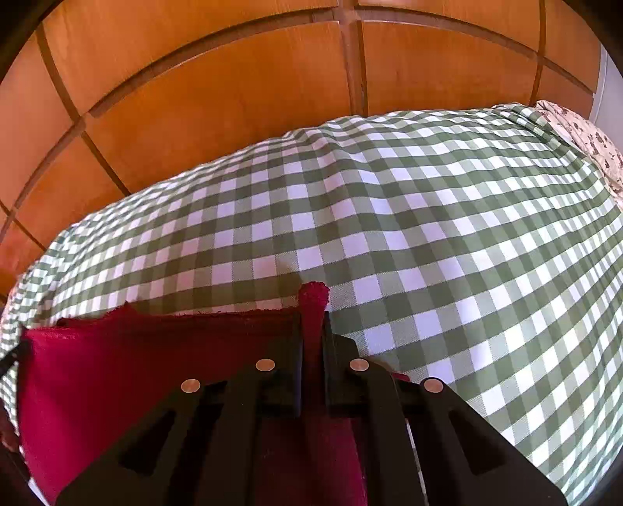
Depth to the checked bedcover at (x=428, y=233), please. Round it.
~0.14 m

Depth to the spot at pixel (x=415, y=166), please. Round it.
~0.18 m

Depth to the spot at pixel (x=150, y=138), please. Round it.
~0.24 m

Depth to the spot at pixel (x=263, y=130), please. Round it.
~0.28 m

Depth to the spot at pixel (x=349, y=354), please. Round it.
~0.08 m

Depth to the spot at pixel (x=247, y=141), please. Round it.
~0.29 m

